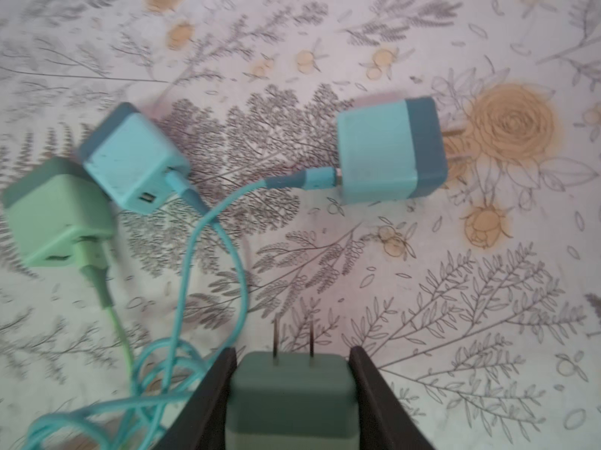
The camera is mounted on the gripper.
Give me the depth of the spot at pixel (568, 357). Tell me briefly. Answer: 11.8 cm.
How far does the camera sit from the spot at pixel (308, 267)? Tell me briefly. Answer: Around 13.6 cm.
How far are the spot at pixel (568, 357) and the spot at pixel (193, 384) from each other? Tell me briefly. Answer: Around 17.6 cm, point to point.
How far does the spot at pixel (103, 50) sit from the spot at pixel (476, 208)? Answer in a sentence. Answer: I'd say 26.5 cm.
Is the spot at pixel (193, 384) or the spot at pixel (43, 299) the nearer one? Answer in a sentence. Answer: The spot at pixel (193, 384) is closer to the camera.
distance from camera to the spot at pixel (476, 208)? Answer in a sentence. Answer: It's about 13.3 cm away.
